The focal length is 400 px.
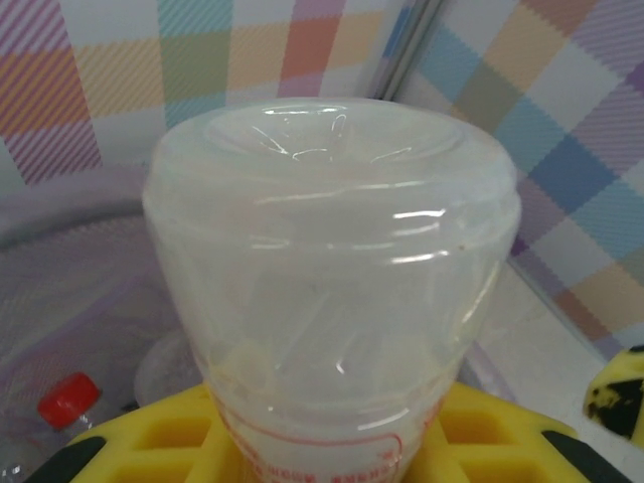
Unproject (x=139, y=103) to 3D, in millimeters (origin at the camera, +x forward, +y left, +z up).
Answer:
(473, 213, 169)

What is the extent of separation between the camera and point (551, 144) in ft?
1.89

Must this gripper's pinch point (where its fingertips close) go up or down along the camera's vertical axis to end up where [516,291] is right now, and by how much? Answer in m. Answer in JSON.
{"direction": "down", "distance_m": 0.037}

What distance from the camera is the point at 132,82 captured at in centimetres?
44.7

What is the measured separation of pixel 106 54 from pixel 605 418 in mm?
495

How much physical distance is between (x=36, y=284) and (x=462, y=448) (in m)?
0.17

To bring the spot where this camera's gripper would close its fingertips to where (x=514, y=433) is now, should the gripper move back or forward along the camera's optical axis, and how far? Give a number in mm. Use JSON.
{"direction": "back", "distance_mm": 31}

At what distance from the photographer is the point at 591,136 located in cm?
53.2

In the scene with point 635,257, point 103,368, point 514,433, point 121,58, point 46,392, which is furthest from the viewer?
point 635,257

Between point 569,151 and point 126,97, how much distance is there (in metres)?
0.59

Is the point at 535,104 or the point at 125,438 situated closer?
the point at 125,438

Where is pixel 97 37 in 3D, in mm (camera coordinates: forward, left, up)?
(388, 218, 204)

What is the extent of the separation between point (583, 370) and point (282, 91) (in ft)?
1.94

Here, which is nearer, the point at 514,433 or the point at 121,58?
the point at 514,433

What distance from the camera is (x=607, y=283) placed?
0.58m

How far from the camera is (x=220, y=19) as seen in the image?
45.1 centimetres

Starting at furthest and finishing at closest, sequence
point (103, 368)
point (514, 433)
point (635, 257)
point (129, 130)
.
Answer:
1. point (635, 257)
2. point (129, 130)
3. point (103, 368)
4. point (514, 433)

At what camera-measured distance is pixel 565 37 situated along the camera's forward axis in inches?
20.27

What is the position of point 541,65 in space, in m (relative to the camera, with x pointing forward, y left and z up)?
(0.548, -0.316, 0.248)

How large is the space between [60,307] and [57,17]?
1.050 feet

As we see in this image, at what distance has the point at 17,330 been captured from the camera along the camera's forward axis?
16.6cm

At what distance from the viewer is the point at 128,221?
161 mm

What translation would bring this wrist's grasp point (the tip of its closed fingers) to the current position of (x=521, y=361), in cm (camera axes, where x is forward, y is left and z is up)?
(42.8, -27.2, -12.3)

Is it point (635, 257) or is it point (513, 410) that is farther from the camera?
point (635, 257)

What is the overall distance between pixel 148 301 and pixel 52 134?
35.0 centimetres

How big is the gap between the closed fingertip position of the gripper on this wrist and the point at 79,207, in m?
0.12

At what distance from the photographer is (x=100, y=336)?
0.20 metres
